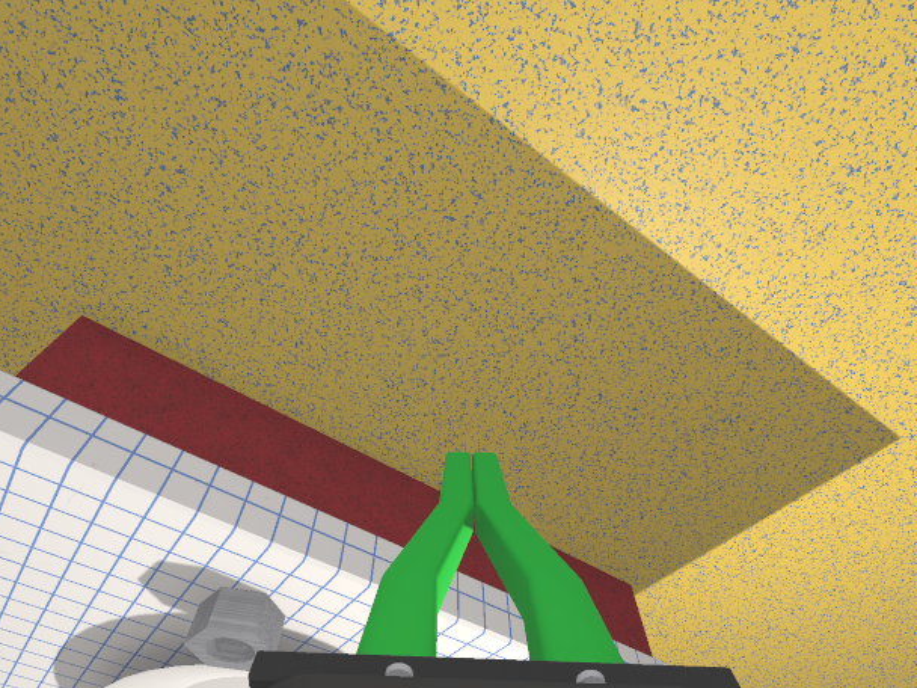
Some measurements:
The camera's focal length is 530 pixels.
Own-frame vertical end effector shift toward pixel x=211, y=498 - down
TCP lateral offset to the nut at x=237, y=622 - 10.7 cm left
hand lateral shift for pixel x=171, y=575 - 14.3 cm left
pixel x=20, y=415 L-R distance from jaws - 18.4 cm left
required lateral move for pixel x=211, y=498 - left
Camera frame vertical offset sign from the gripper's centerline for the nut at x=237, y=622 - down
